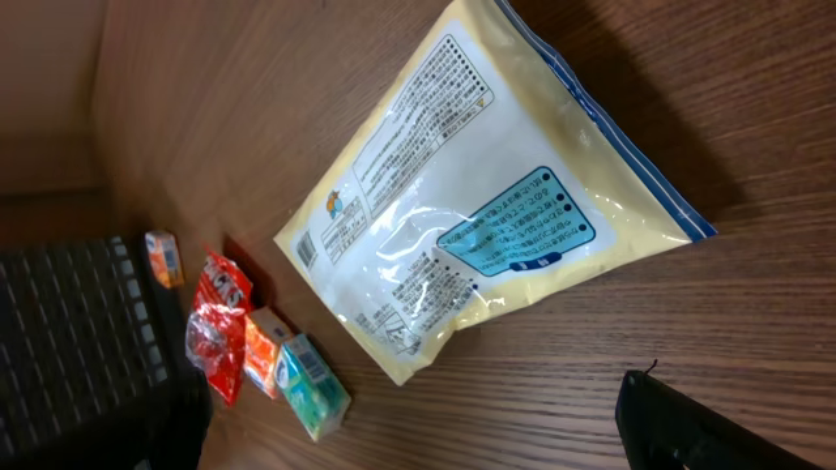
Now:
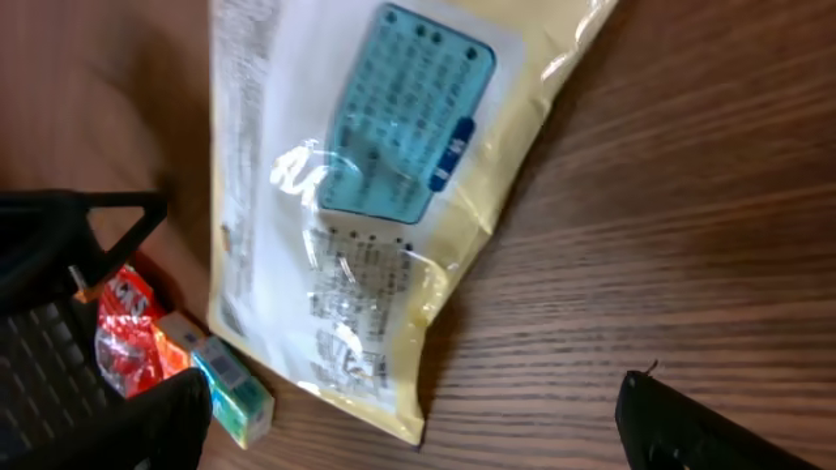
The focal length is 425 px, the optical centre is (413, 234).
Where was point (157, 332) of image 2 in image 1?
[249, 323]
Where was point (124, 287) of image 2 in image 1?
[222, 279]
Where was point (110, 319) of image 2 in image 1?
[205, 305]
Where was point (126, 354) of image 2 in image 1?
[210, 339]
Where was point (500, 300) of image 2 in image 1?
[609, 334]
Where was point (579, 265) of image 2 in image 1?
[687, 314]
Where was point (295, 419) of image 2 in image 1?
[367, 420]
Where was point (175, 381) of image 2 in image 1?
on the gripper
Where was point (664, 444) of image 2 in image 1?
on the gripper
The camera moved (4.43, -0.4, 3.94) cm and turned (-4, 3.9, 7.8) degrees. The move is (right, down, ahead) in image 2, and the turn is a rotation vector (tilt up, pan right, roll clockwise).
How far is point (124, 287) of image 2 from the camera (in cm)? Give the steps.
Match in image 1: (222, 279)
Lens distortion: small
Corrected for the turn = (222, 279) rotated by (4, -3.9, -7.8) degrees = (194, 278)
Shift in x = 194 - 124 = 70 px
Pixels from centre = 194 - 413 = -219 px
Depth = (focal length * move right - pixels from centre * move ahead) / shift = (425 * 4.43 - (-219) * 3.94) / 70 = (1882.75 - (-862.86)) / 70 = 2745.61 / 70 = 39.2 cm
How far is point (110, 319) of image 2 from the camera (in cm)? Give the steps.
Match in image 1: (205, 305)
Lens distortion: small
Corrected for the turn = (205, 305) rotated by (4, -3.9, -7.8) degrees = (181, 307)
Shift in x = 181 - 110 = 71 px
Pixels from centre = 181 - 413 = -232 px
Depth = (focal length * move right - pixels from centre * move ahead) / shift = (425 * 4.43 - (-232) * 3.94) / 71 = (1882.75 - (-914.08)) / 71 = 2796.83 / 71 = 39.4 cm
